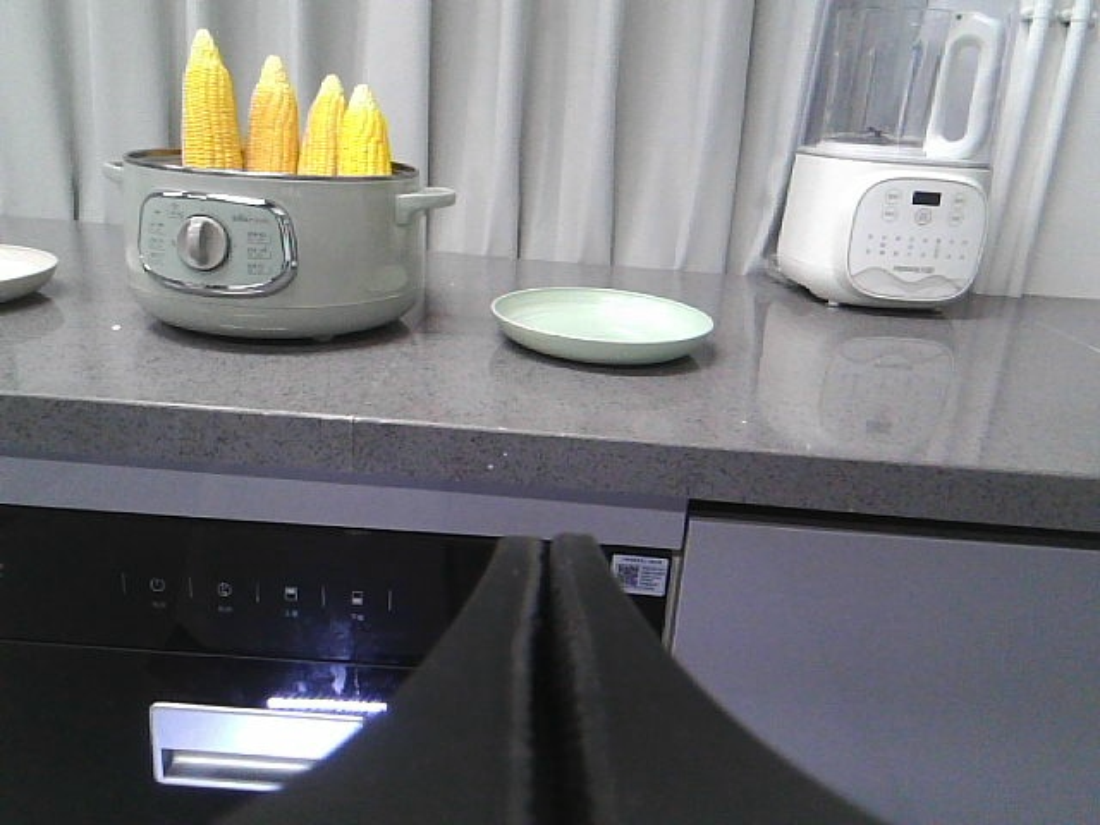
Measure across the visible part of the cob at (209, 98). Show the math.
Actual size ≈ 4.3 cm
Opposite edges: (183, 98), (234, 98)
Size in pixels = 234 - 183 = 51 px
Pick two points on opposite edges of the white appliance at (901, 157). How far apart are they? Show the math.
Actual size ≈ 21.0 cm
Opposite edges: (804, 142), (989, 171)
Size in pixels = sqrt((989 - 804)^2 + (171 - 142)^2) = 187 px
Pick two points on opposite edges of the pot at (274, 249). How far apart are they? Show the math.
Actual size ≈ 12.5 cm
Opposite edges: (269, 338), (279, 175)
Size in pixels = sqrt((279 - 269)^2 + (338 - 175)^2) = 163 px
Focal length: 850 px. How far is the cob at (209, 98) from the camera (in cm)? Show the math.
Distance from the camera = focal length * actual size / size in pixels = 850 * 4.3 / 51 = 71.7 cm
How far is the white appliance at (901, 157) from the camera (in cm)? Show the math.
Distance from the camera = focal length * actual size / size in pixels = 850 * 21.0 / 187 = 95.5 cm
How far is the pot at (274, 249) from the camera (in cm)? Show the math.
Distance from the camera = focal length * actual size / size in pixels = 850 * 12.5 / 163 = 65.2 cm
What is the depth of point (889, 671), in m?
0.626
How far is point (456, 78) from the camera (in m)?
1.118
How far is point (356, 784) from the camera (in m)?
0.062
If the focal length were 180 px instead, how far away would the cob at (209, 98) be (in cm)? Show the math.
Distance from the camera = focal length * actual size / size in pixels = 180 * 4.3 / 51 = 15.2 cm
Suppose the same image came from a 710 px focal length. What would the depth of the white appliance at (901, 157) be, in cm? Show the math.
Distance from the camera = focal length * actual size / size in pixels = 710 * 21.0 / 187 = 79.7 cm
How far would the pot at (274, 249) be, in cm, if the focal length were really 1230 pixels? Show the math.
Distance from the camera = focal length * actual size / size in pixels = 1230 * 12.5 / 163 = 94.3 cm
